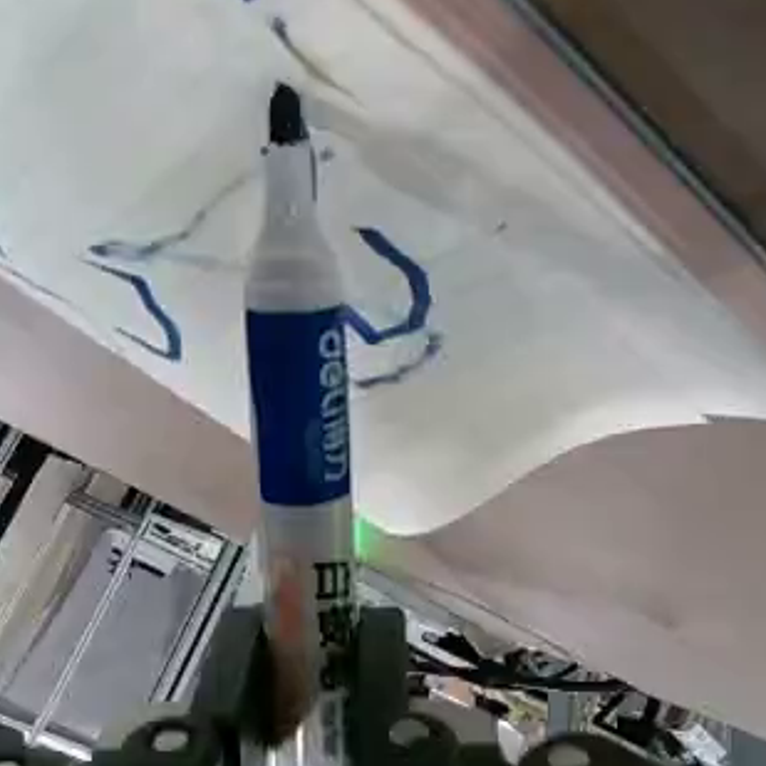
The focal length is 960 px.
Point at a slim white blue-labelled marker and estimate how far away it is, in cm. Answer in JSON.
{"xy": [296, 281], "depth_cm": 12.1}
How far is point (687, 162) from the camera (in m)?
0.12
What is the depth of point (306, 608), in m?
0.13
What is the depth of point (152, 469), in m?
0.93
